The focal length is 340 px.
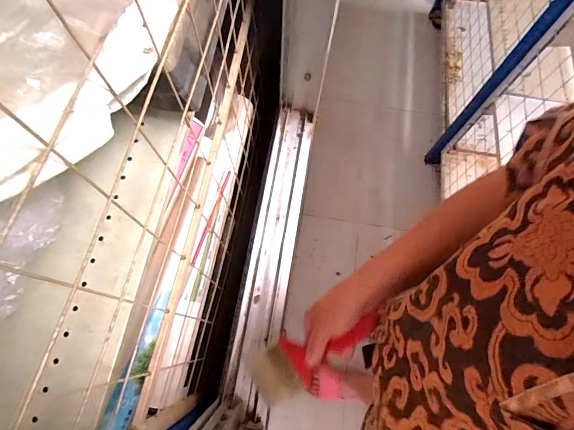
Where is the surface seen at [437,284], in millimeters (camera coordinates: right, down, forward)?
(115, 53, 260)

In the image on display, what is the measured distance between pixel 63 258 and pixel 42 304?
0.141 ft

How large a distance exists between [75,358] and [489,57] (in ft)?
4.356

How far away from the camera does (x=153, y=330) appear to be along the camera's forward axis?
453 mm

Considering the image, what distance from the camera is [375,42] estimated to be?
1.706 meters

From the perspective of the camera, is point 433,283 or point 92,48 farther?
point 433,283

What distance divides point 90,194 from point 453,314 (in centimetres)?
34.2

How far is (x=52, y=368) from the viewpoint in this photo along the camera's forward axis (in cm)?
29.6

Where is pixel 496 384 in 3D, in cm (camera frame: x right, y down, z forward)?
(12.1, 9.8, 19.6)

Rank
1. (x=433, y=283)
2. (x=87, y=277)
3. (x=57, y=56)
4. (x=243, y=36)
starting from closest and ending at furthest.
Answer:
(x=57, y=56) < (x=433, y=283) < (x=87, y=277) < (x=243, y=36)

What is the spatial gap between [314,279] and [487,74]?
35.05 inches

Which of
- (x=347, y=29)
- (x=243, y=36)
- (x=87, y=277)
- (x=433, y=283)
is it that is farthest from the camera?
(x=347, y=29)

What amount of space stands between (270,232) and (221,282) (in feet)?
0.413

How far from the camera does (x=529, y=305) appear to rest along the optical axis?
0.636 feet

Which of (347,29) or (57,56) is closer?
(57,56)

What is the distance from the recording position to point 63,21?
0.534ft

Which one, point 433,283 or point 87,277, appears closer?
point 433,283

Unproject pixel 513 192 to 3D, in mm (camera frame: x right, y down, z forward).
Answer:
(211, -21, 317)

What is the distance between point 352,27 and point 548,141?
1.595m

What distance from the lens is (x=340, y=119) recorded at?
151.9 cm

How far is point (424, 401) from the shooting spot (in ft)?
0.831

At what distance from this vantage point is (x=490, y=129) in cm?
110.0

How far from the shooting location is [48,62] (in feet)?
0.548
